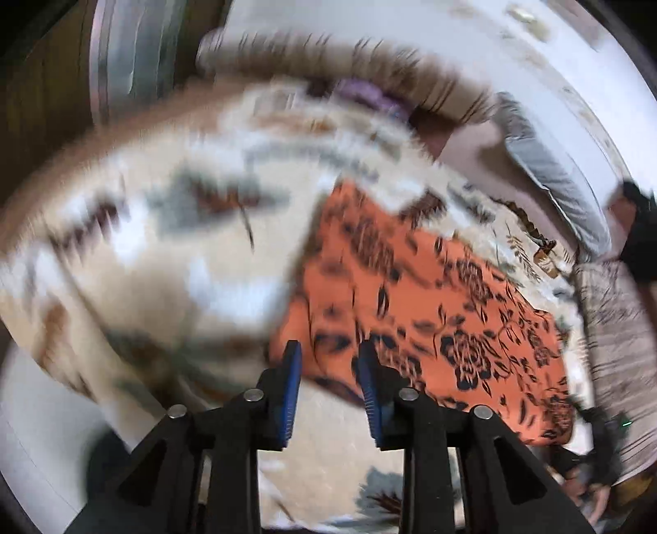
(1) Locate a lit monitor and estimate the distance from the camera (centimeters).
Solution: I can't spot any lit monitor.
(2) Is a leaf-patterned blanket in the frame?
Solution: Yes
(3) dist the spot at x=456, y=320 to the spot at x=343, y=215? Give it in centimeters.
Solution: 17.5 centimeters
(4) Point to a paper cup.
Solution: I don't see the paper cup anywhere in the frame.
